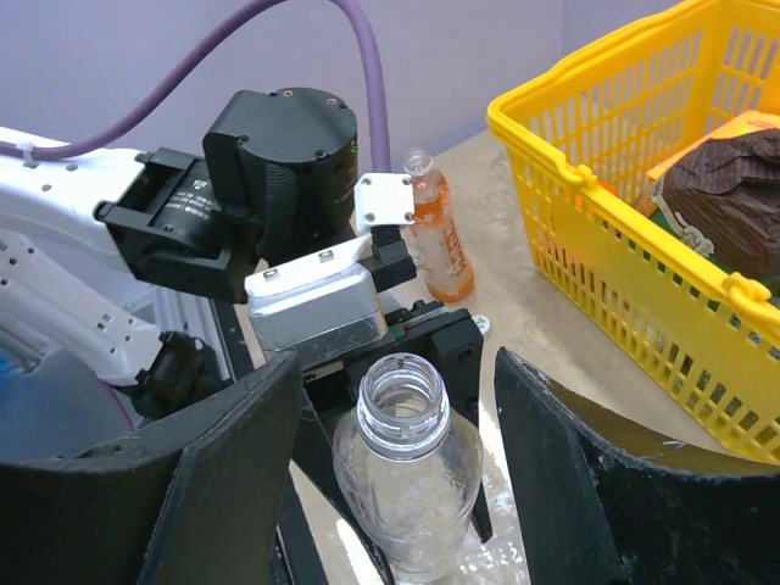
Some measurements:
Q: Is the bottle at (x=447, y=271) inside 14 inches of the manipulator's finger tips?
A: no
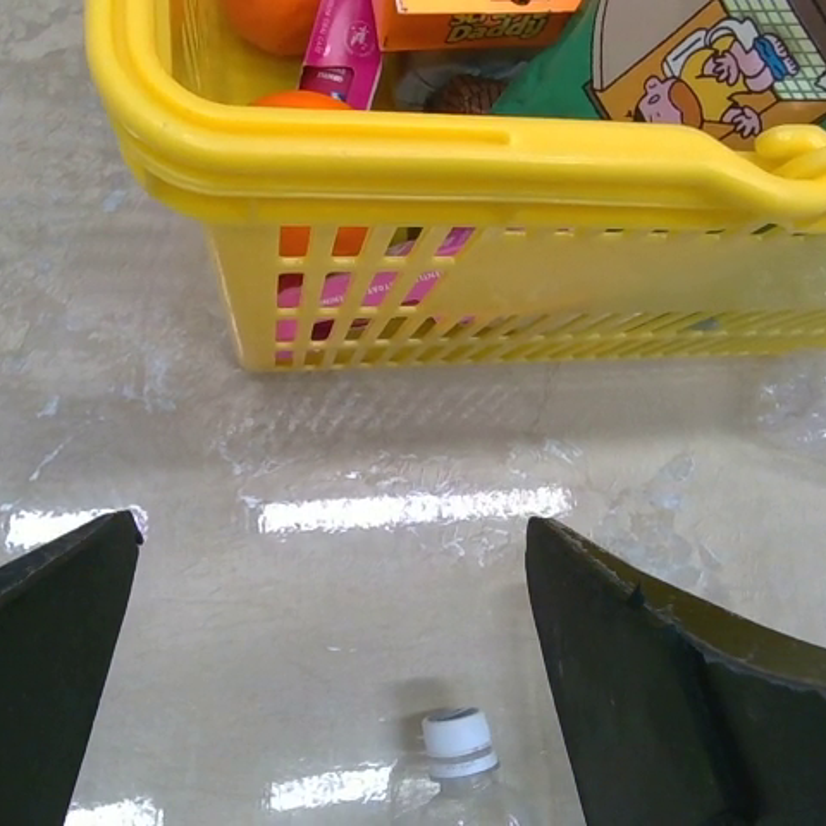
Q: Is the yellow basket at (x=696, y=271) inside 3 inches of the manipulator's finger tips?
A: no
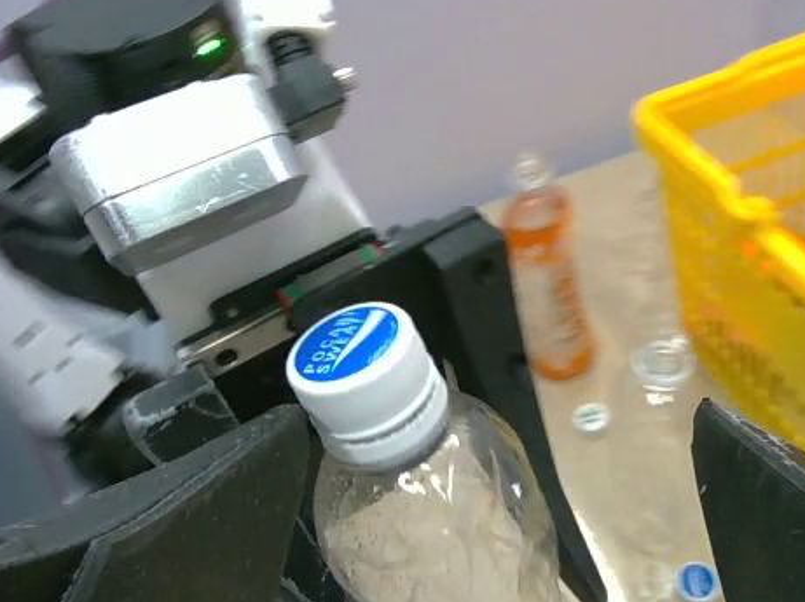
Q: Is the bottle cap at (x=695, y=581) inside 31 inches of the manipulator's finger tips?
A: yes
